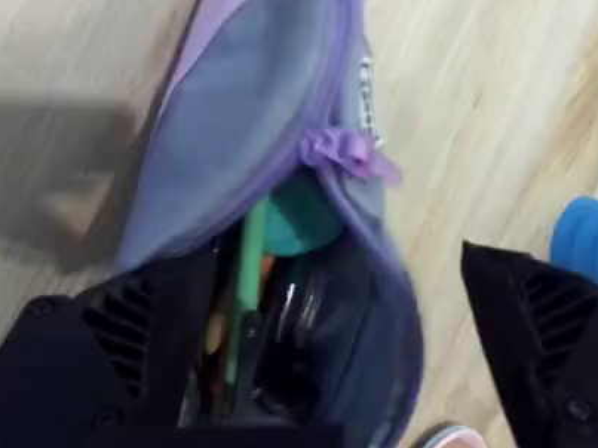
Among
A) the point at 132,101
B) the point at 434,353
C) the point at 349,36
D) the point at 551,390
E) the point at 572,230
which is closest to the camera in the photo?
the point at 551,390

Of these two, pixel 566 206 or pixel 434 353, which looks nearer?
pixel 434 353

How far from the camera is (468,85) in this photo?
334mm

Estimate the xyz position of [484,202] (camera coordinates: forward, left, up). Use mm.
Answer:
(367, -128, 15)

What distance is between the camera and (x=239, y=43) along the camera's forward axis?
21.7 centimetres

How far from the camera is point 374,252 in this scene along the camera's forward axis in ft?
0.656

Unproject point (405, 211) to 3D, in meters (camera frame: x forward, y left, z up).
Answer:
(0.329, -0.066, 0.008)

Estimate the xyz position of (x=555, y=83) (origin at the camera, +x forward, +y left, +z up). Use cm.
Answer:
(37.9, -18.5, 10.1)

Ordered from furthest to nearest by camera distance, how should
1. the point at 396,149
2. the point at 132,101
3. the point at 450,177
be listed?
the point at 450,177 > the point at 396,149 > the point at 132,101

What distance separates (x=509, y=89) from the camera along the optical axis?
35.4cm

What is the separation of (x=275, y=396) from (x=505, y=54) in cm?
25.7

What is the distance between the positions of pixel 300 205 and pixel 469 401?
0.258m

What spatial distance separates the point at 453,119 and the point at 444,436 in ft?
0.720

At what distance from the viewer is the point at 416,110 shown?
0.316 m

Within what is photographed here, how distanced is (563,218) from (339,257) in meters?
0.256

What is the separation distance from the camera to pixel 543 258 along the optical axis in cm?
41.9

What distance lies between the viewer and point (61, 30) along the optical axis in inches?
8.45

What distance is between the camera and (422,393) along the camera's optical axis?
0.376 meters

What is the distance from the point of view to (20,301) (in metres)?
0.228

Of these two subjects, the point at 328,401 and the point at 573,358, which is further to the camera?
the point at 328,401

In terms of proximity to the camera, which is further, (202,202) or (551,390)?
(202,202)

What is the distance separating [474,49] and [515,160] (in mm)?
90

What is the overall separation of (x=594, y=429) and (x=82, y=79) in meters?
0.214
